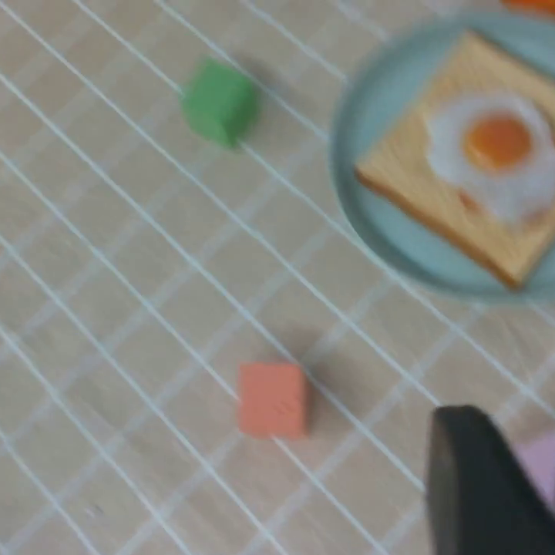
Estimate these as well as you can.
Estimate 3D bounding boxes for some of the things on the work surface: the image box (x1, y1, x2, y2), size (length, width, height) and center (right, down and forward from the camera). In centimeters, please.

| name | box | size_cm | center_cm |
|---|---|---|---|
| green block | [181, 59, 257, 148] | [4.3, 4.1, 3.4] | [-3.7, -10.8, 45.8] |

